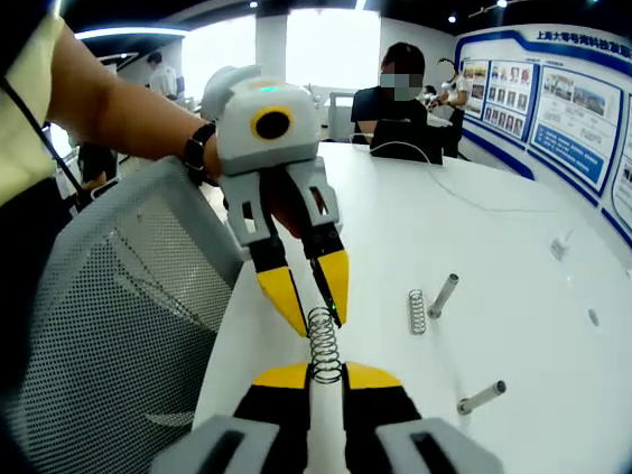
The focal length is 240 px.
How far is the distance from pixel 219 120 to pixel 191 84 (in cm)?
542.3

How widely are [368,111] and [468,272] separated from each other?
2.912 feet

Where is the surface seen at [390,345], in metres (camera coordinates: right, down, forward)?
(0.071, 0.103, 0.201)

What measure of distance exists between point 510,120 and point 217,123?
347.0 centimetres

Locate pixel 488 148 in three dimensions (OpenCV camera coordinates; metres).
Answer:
(2.498, -1.365, 2.630)

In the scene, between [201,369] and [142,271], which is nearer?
[142,271]

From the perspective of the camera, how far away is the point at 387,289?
0.846ft

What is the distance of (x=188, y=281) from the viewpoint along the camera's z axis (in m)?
0.240

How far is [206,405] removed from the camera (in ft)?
0.493

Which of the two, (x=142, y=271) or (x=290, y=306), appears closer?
(x=290, y=306)

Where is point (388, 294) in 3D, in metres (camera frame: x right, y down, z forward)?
(0.081, 0.064, 0.252)

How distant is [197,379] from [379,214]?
1.168 ft

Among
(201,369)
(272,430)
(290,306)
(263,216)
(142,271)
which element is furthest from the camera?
(201,369)

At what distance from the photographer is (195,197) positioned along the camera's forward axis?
0.815 ft

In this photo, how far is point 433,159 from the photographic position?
0.624 metres

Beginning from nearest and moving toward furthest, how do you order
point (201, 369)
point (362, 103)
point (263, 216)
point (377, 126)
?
point (263, 216) → point (201, 369) → point (377, 126) → point (362, 103)

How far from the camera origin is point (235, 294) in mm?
253

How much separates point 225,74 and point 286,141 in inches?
2.87

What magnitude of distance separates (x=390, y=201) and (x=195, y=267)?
1.135 ft

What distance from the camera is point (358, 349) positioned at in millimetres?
199

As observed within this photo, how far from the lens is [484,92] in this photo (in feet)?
7.959

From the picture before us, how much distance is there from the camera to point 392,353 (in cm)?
19.4

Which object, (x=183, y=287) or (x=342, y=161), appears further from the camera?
(x=342, y=161)
